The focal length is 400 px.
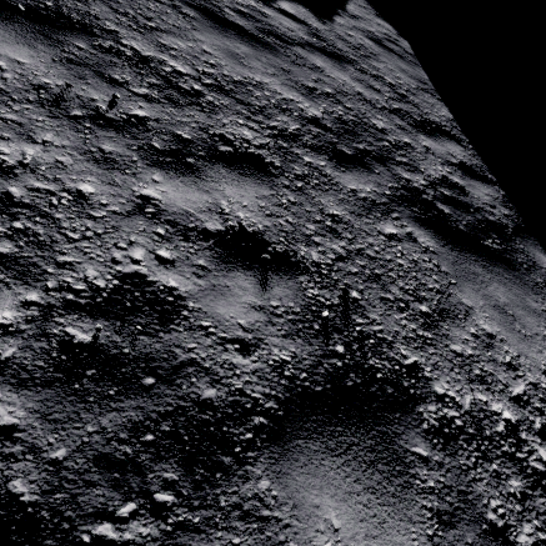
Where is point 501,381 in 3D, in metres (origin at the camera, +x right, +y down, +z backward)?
(1.69, 0.79, -2.82)

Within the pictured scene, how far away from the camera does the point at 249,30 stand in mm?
5488

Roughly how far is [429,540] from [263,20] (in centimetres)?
662

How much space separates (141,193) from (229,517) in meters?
1.97

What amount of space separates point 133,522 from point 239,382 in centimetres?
72

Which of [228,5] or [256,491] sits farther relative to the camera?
[228,5]

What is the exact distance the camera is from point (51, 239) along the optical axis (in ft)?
7.39

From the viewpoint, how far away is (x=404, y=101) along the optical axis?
6.20 m

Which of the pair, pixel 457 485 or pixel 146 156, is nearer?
pixel 457 485

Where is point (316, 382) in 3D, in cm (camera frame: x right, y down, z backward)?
(26, 61, -226)

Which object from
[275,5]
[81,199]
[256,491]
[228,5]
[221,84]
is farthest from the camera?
[275,5]

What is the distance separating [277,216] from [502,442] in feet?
7.13

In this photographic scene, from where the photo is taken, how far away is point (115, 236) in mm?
2414

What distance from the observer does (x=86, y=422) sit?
175 cm

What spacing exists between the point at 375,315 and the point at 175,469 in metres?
1.62

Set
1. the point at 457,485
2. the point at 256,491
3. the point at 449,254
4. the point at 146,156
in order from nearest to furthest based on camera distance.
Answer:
the point at 256,491
the point at 457,485
the point at 146,156
the point at 449,254

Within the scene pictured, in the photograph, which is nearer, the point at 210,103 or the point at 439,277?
the point at 439,277

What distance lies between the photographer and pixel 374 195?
12.7 feet

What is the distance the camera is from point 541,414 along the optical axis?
2.76m

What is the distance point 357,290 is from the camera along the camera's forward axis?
9.47 ft

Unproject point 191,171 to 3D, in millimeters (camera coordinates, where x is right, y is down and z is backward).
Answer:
(-597, -771, -3058)

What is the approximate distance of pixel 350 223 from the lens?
11.2 feet

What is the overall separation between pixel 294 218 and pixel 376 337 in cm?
114
